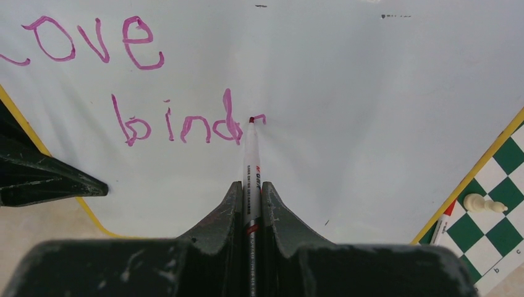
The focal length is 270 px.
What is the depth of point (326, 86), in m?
0.168
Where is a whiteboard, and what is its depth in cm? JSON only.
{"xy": [380, 80], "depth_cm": 16.4}
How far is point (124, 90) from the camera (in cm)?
17.4
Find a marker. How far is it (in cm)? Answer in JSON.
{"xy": [441, 229], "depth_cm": 33.0}
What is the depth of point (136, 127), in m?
0.194
